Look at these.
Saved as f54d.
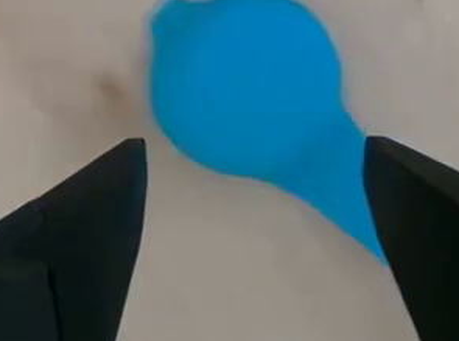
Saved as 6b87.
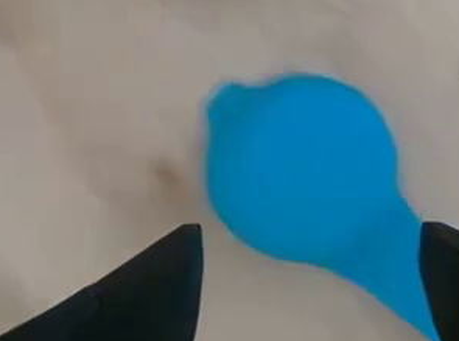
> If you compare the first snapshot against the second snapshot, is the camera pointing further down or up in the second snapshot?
up
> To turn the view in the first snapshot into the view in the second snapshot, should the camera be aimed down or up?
up
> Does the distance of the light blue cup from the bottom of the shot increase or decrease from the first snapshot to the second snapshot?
decrease
